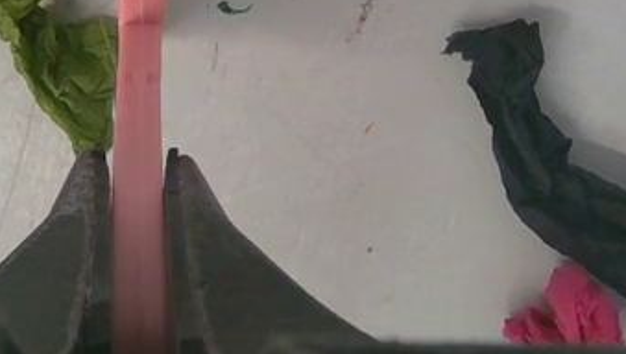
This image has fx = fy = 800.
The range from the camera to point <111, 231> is 10 centimetres.
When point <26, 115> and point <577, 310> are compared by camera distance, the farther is point <26, 115>.
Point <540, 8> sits 26 centimetres from the camera.
